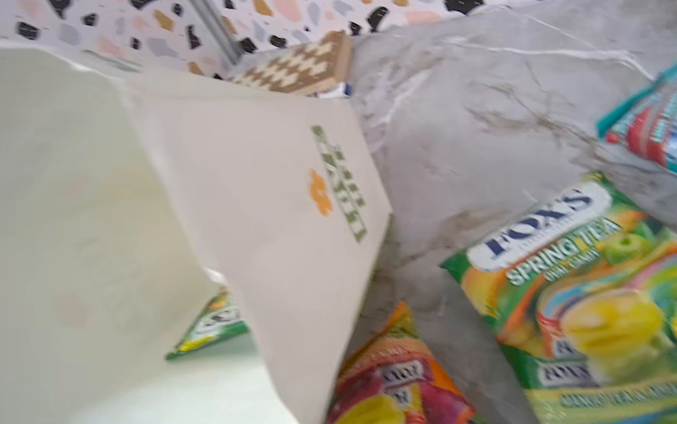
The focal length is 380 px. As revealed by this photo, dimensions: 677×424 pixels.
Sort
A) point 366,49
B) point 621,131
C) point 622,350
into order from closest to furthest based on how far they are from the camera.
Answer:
point 622,350
point 621,131
point 366,49

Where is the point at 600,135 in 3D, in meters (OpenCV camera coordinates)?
(0.203, -0.055, 0.290)

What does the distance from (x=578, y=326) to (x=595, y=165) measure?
150 mm

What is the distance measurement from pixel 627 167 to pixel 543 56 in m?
0.174

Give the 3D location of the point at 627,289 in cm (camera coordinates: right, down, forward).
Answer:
(16.9, 4.3, 21.4)

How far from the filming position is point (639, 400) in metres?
0.182

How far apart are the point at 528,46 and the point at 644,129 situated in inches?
8.07

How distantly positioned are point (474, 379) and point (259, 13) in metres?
0.753

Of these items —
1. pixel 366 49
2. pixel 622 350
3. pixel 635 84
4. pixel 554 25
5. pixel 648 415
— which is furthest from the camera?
pixel 366 49

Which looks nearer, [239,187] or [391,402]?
[239,187]

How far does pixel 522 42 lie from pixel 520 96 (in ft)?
0.302

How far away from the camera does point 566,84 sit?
369 millimetres

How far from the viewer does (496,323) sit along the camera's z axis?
0.761 ft

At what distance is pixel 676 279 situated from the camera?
204mm

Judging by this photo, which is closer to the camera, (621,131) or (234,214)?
(234,214)

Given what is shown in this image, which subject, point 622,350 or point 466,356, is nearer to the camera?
point 622,350

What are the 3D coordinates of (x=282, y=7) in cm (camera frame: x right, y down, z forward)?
(-10.5, -35.9, 73.7)

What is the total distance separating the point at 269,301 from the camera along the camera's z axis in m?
0.133

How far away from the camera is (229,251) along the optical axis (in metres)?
0.125

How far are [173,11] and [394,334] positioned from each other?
0.792 meters

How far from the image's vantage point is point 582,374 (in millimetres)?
199

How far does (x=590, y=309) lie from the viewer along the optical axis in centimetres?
21.4

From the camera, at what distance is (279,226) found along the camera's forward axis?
6.11 inches
